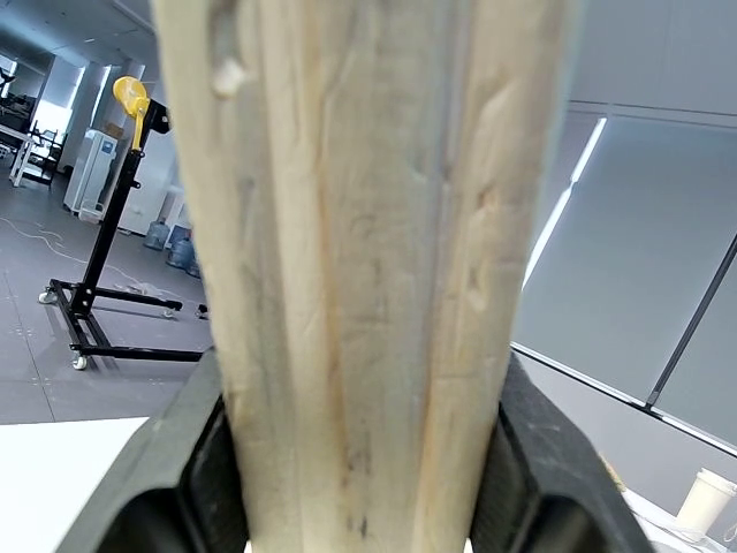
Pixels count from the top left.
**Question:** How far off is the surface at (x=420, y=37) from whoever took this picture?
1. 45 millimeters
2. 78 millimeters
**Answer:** 1

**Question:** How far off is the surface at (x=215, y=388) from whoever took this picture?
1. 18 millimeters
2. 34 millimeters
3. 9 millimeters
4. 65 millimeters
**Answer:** 4

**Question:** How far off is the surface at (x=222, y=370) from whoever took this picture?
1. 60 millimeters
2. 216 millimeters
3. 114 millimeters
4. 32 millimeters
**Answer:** 1

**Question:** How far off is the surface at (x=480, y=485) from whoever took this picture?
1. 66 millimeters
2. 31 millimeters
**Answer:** 1

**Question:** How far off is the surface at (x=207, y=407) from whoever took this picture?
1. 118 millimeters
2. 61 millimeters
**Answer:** 2

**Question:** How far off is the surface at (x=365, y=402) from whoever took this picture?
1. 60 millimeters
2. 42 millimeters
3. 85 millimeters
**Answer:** 1

